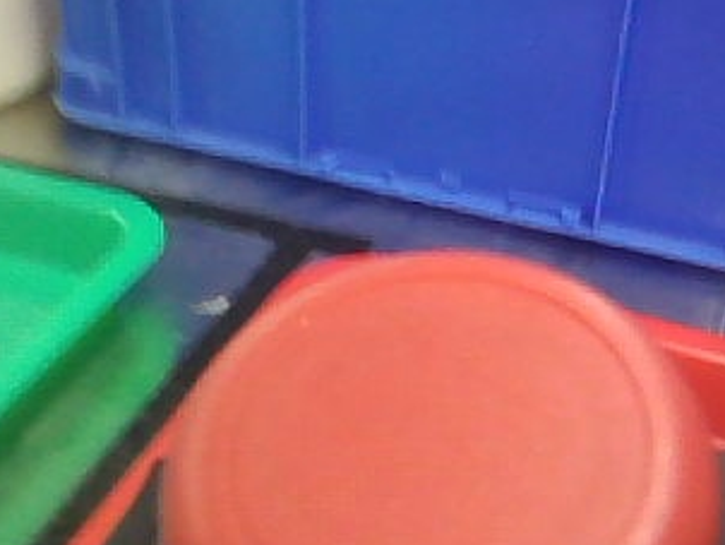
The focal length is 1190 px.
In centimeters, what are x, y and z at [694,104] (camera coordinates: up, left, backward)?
(6.7, -13.3, -46.1)

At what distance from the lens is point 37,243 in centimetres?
49.1

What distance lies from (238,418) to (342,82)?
444 millimetres

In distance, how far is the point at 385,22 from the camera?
49.7 cm

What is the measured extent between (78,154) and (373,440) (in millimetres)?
506

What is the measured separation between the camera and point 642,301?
47.8 centimetres

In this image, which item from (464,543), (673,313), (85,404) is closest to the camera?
(464,543)

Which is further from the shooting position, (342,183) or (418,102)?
(342,183)

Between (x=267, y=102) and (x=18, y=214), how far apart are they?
0.121 metres

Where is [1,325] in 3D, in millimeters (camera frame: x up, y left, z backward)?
(-20, 135, -462)

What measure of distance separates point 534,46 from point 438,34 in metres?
0.042

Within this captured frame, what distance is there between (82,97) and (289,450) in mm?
523

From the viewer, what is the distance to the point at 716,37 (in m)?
0.442

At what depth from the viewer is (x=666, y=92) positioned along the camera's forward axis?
1.518 feet

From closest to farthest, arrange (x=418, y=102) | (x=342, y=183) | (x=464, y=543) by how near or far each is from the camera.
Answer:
(x=464, y=543) < (x=418, y=102) < (x=342, y=183)

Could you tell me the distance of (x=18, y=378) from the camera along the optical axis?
15.33 inches

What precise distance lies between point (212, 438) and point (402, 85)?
1.427 feet

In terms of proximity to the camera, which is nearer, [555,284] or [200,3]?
[555,284]

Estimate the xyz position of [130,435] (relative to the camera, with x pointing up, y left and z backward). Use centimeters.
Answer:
(-5.5, 7.8, -41.3)

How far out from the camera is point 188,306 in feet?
1.565

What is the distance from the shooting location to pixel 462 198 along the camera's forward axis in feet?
1.729

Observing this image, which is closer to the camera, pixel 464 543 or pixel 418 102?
pixel 464 543

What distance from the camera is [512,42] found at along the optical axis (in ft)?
1.572
